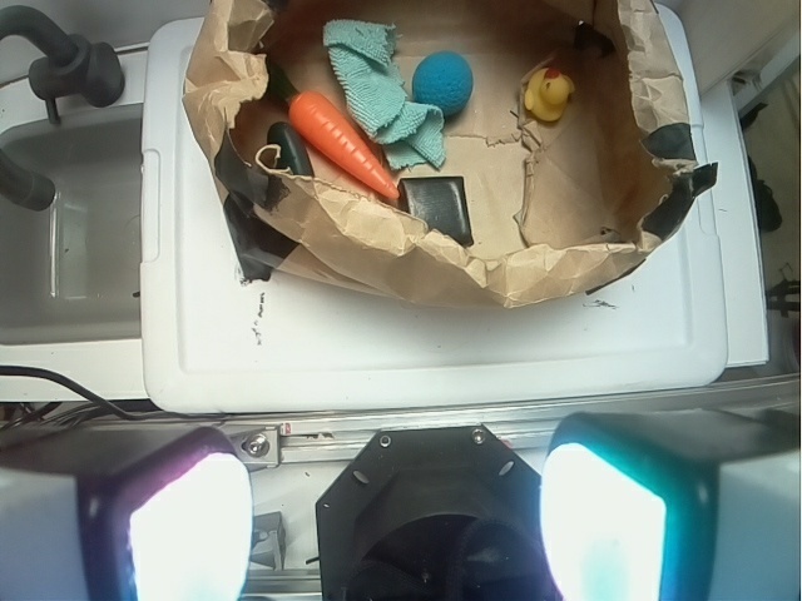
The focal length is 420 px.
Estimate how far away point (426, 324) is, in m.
0.274
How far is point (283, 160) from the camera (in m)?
0.273
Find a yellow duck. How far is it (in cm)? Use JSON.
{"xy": [549, 88], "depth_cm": 26.6}
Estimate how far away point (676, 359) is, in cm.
27.3
